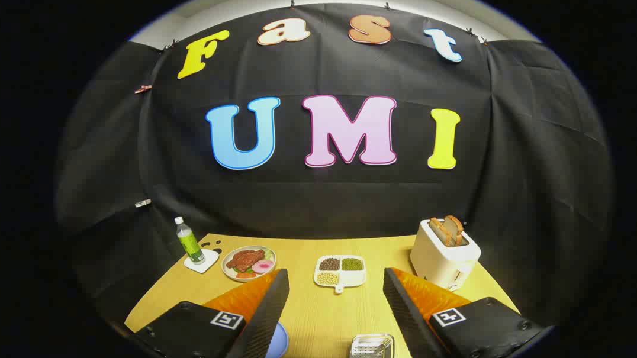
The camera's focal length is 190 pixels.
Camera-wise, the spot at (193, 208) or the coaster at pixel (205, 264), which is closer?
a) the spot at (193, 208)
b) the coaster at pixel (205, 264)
b) the coaster at pixel (205, 264)
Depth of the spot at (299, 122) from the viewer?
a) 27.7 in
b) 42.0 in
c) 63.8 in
a) 27.7 in
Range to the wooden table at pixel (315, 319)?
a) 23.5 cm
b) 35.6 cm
b) 35.6 cm
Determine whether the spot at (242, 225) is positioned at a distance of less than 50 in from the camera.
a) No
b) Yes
b) Yes
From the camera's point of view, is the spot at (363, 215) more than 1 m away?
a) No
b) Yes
a) No
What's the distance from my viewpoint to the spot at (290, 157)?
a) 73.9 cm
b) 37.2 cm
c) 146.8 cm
a) 73.9 cm
